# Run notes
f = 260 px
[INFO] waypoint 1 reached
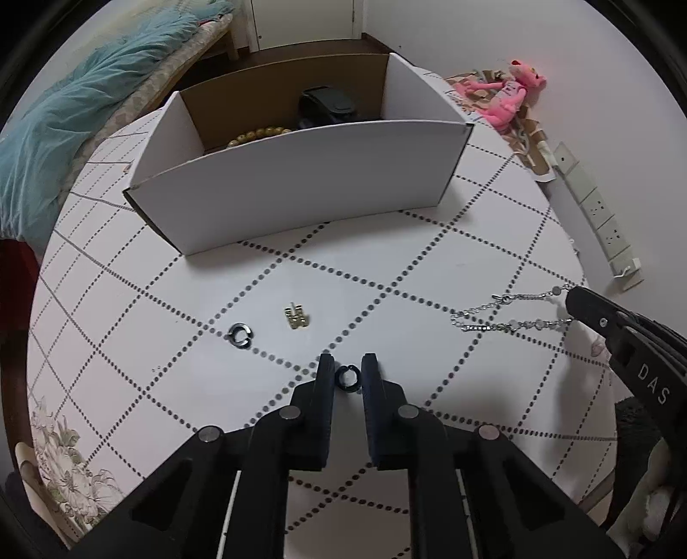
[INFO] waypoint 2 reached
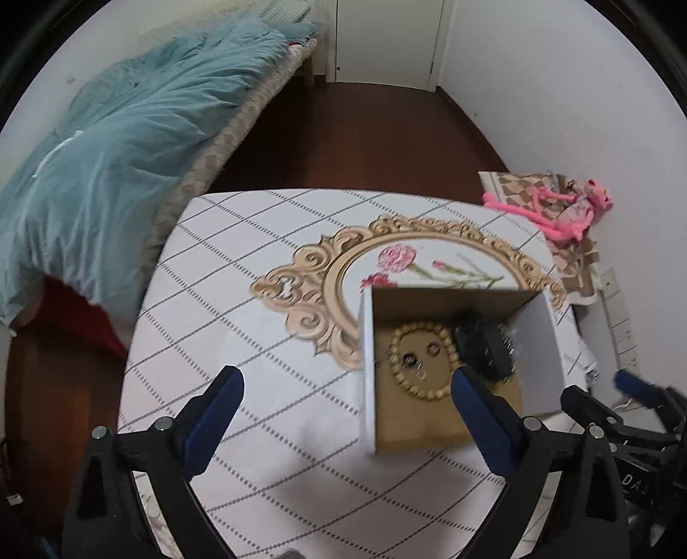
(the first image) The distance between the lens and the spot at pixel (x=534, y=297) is 0.147 metres.
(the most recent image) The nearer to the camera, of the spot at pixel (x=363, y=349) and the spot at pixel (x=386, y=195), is the spot at pixel (x=363, y=349).
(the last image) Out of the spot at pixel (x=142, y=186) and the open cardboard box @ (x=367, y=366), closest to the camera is the open cardboard box @ (x=367, y=366).
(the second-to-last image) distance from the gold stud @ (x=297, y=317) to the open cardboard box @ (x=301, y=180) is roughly 0.070 metres
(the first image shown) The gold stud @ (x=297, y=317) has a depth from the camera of 0.136 metres.
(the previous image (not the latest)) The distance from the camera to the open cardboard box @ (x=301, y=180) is 0.124 metres.
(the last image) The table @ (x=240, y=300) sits 0.265 metres from the camera.
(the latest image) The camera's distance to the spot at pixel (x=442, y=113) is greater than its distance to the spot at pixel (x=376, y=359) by 1.256 metres.
